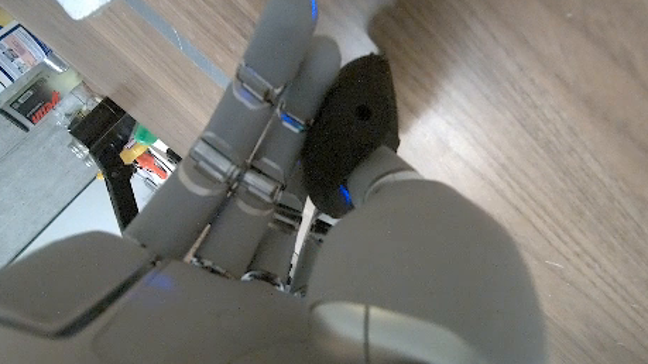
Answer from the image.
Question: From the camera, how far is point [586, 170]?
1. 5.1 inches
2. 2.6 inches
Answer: 1

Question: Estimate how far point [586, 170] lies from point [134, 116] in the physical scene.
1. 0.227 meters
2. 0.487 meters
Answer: 2

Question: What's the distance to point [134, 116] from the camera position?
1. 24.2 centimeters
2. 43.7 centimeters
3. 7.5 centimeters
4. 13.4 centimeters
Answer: 2

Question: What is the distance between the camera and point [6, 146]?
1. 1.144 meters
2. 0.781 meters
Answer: 1

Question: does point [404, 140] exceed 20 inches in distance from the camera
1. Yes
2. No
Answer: 2

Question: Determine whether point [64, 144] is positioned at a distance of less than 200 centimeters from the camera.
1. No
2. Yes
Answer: 2

